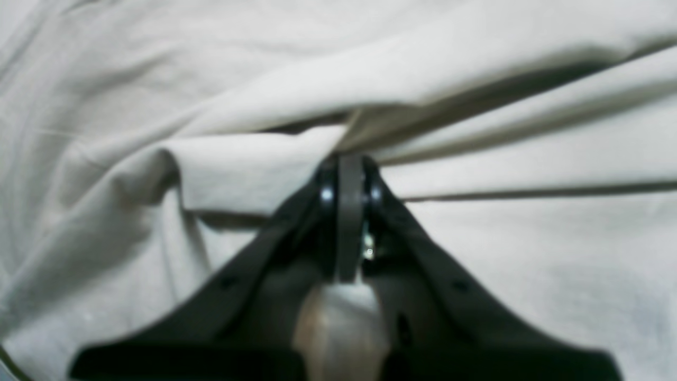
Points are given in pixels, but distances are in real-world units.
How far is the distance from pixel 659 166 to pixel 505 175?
5.8cm

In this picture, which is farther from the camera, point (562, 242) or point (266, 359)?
point (562, 242)

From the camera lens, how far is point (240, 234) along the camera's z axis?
123mm

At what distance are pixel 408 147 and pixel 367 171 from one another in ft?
0.101

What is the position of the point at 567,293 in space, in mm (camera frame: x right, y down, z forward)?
(88, 39, 112)

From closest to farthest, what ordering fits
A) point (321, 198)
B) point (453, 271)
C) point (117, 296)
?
point (453, 271), point (321, 198), point (117, 296)

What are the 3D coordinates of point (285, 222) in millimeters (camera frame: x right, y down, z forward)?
(-17, 9, 85)

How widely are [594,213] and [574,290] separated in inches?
1.29

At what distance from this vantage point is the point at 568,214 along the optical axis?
0.118m

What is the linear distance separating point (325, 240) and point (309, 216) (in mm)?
13

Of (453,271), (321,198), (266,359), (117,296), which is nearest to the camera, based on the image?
(266,359)

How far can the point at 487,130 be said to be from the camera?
0.118 metres

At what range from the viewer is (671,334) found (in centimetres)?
10.6

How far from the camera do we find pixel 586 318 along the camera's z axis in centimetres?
11.0

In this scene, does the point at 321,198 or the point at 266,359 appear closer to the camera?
the point at 266,359

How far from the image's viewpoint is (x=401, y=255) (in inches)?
3.13

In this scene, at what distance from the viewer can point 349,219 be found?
0.093m

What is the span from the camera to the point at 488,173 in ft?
0.395

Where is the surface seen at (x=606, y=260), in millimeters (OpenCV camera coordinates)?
(104, 26, 112)

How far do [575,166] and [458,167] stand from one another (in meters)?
0.046

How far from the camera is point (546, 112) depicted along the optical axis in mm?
114

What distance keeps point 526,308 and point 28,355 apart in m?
0.214
